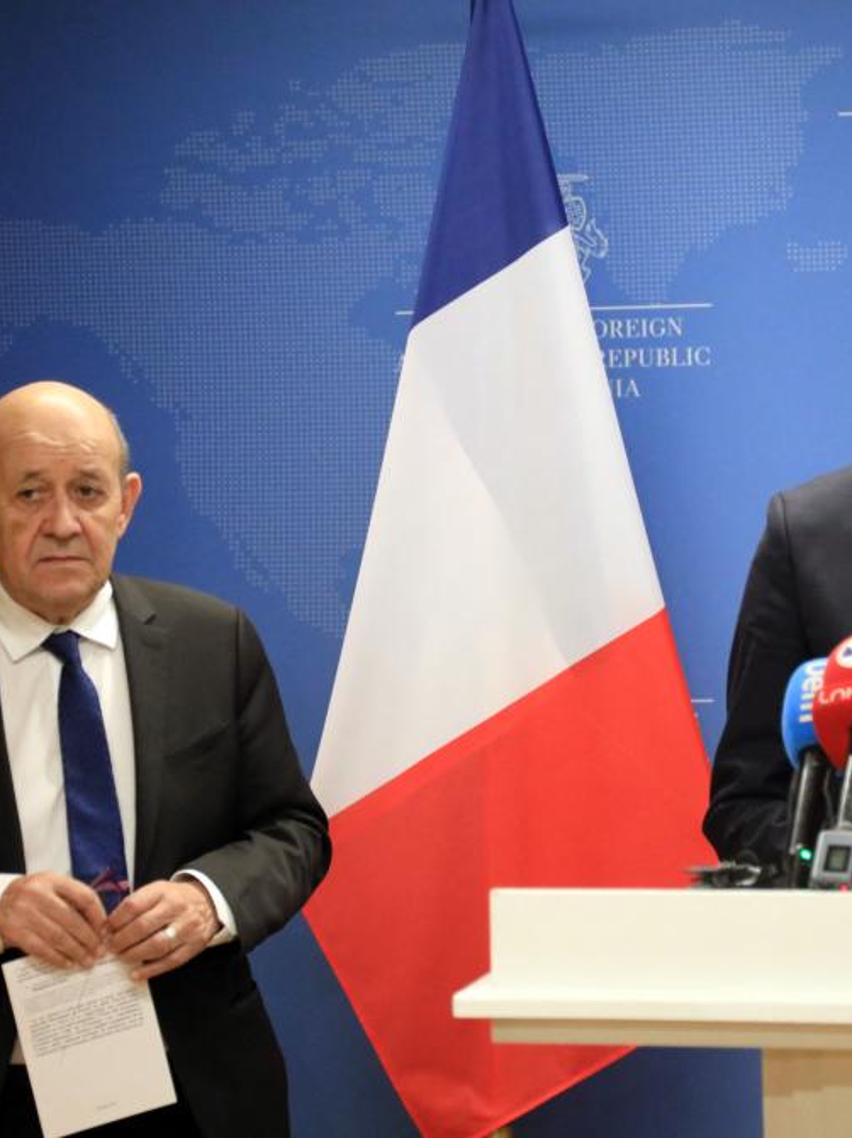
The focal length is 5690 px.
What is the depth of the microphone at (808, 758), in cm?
481.3
